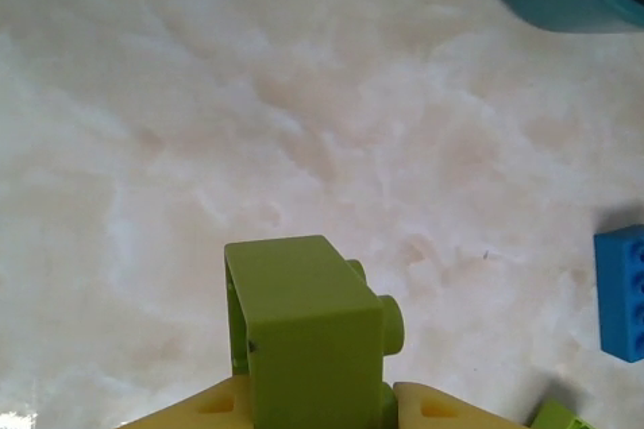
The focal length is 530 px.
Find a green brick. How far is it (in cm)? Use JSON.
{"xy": [556, 421], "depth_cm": 25.6}
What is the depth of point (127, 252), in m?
0.20
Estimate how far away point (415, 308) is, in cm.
24.3
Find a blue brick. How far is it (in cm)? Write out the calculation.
Location: (637, 306)
Edge pixels: (633, 225), (642, 357)
Apparent size = √((642 − 633)² + (357 − 225)²) = 132 px
Real size ≈ 6.5 cm
Depth = focal length × real size ÷ apparent size = 530 × 6.5 ÷ 132 = 26.1 cm
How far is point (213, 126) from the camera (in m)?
0.21
